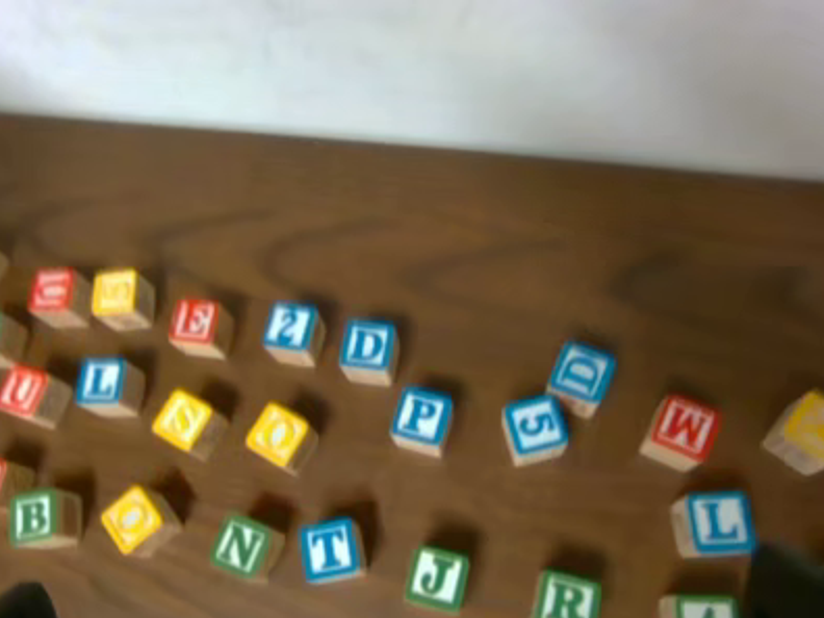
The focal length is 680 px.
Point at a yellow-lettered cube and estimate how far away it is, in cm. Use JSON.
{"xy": [281, 438], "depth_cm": 40.3}
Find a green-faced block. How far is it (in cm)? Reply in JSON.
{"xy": [438, 579], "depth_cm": 36.3}
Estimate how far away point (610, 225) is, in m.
0.448
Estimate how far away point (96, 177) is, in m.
0.529
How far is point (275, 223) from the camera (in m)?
0.489
